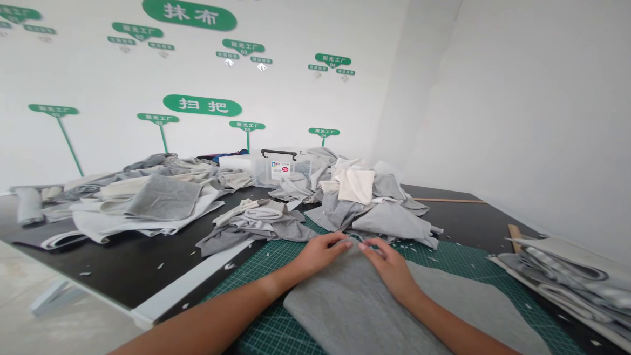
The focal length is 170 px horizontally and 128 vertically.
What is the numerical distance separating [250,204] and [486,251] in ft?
2.55

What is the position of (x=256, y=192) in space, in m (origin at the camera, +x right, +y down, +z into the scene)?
(-0.341, 0.112, 0.995)

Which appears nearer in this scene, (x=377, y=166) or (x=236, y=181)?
(x=377, y=166)

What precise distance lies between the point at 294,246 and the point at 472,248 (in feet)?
1.84

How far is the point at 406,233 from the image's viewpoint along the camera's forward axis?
483 millimetres

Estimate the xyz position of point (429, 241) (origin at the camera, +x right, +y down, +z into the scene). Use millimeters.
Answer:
(341, 253, 484)

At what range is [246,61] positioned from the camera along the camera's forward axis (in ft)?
4.54

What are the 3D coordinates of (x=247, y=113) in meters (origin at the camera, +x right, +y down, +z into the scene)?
(-0.671, -0.842, 1.655)

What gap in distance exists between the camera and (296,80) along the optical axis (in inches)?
57.85

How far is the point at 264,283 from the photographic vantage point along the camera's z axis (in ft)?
0.95

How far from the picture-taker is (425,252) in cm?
46.8

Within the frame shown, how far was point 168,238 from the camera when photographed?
0.55 meters

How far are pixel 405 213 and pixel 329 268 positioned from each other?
325 mm

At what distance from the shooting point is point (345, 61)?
1.41 metres

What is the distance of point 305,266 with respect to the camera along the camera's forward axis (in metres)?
0.32

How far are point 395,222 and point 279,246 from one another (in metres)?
0.36

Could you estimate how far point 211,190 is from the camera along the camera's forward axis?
0.77m

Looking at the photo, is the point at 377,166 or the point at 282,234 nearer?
the point at 282,234

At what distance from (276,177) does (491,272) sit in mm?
892

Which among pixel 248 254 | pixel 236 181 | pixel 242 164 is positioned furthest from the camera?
pixel 242 164

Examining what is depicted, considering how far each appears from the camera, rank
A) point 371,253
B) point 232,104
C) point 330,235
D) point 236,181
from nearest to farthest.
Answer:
point 371,253 < point 330,235 < point 236,181 < point 232,104

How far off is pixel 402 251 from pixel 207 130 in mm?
2081

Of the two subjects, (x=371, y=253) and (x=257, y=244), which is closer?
(x=371, y=253)
